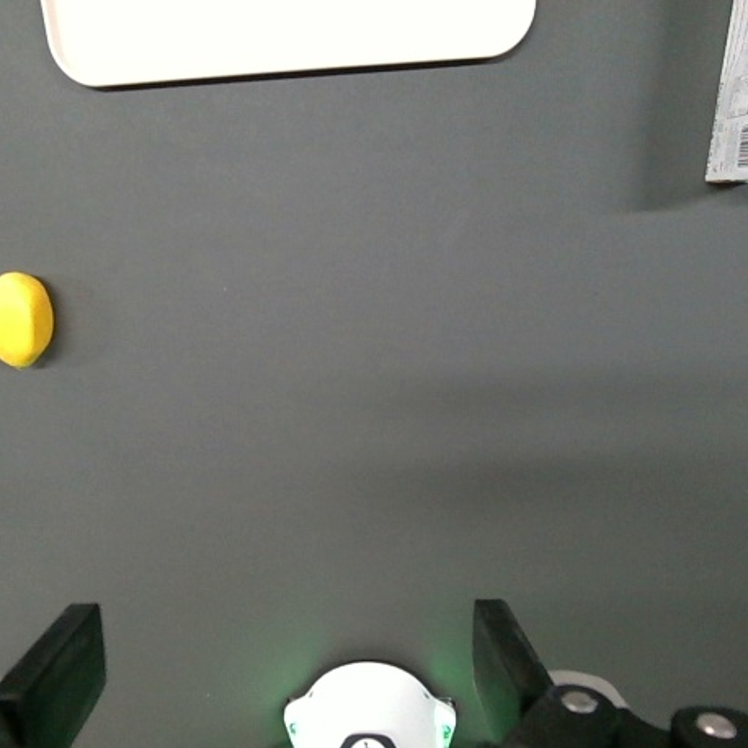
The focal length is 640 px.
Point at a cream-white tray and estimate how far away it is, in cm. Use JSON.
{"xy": [293, 40], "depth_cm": 49.8}
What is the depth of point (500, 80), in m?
0.494
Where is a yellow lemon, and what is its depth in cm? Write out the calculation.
Position in the image: (18, 319)
Endpoints: (18, 271), (18, 368)
Span in pixels = 368 - 271 = 97 px
Physical span: about 8.6 cm
Depth = focal length * physical span / span in pixels = 640 * 8.6 / 97 = 56.7 cm
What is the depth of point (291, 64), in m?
0.501
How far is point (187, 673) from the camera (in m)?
0.691
